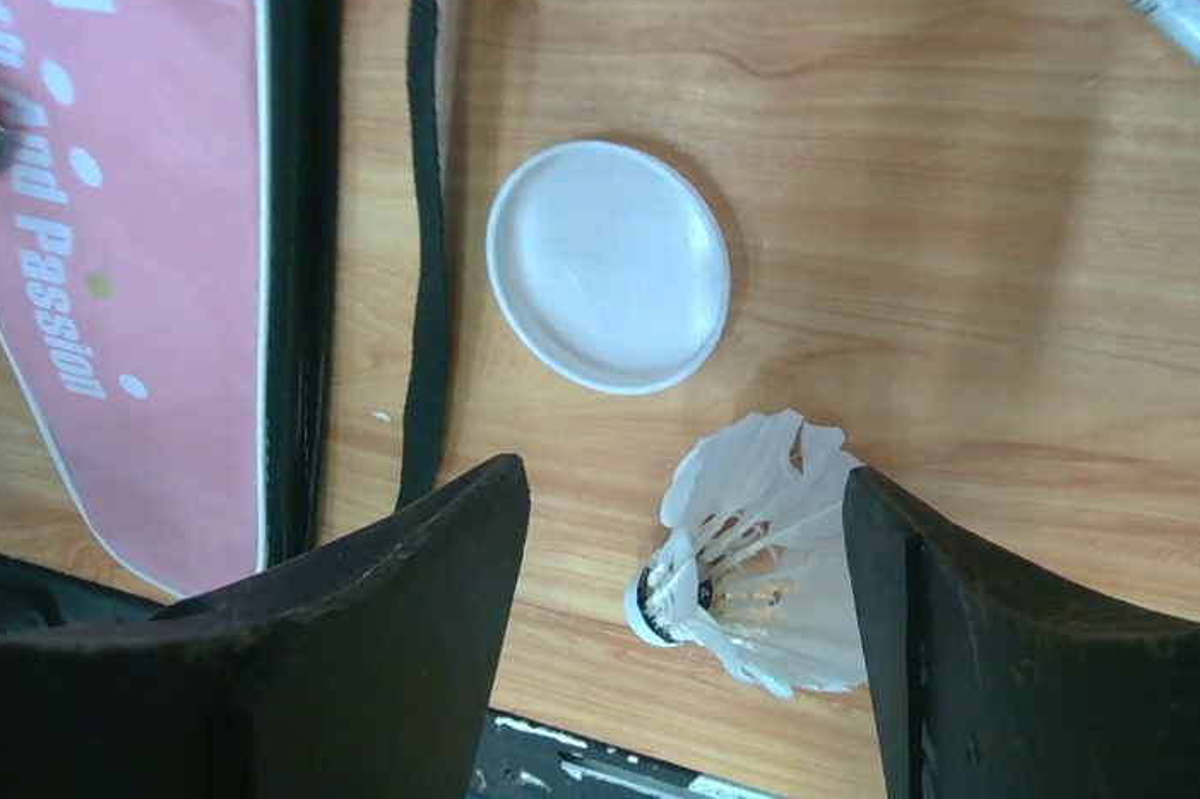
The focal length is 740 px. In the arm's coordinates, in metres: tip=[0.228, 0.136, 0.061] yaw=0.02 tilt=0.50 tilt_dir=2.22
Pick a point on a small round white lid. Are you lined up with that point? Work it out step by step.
Small round white lid: pixel (605, 242)
Going straight down, the gripper lands at: (749, 368)
Offset right in the picture ~ -0.038 m
Offset up in the picture ~ 0.031 m
Picture right, in the arm's axes = (cos(yaw), sin(yaw)) = (cos(0.02), sin(0.02)) = (1.000, 0.020)
Picture up, in the arm's axes = (-sin(yaw), cos(yaw)) = (-0.020, 1.000)
Move = offset right * picture right + offset up * picture up = -0.038 * (1.000, 0.020) + 0.031 * (-0.020, 1.000) = (-0.039, 0.030) m
Goal = tip + move = (0.228, 0.136) + (-0.039, 0.030) = (0.189, 0.166) m
Length of the move = sqrt((-0.039)**2 + 0.030**2) = 0.049 m
Lined up (within 0.02 m)? 0.049 >= 0.02, so no
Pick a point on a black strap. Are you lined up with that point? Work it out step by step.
Black strap: pixel (428, 387)
Going straight down, the gripper lands at: (749, 368)
Offset right in the picture ~ -0.099 m
Offset up in the picture ~ -0.018 m
Picture right, in the arm's axes = (cos(yaw), sin(yaw)) = (cos(0.02), sin(0.02)) = (1.000, 0.020)
Picture up, in the arm's axes = (-sin(yaw), cos(yaw)) = (-0.020, 1.000)
Move = offset right * picture right + offset up * picture up = -0.099 * (1.000, 0.020) + (-0.018) * (-0.020, 1.000) = (-0.099, -0.020) m
Goal = tip + move = (0.228, 0.136) + (-0.099, -0.020) = (0.129, 0.116) m
Length of the move = sqrt((-0.099)**2 + (-0.020)**2) = 0.101 m
Lined up (within 0.02 m)? 0.101 >= 0.02, so no
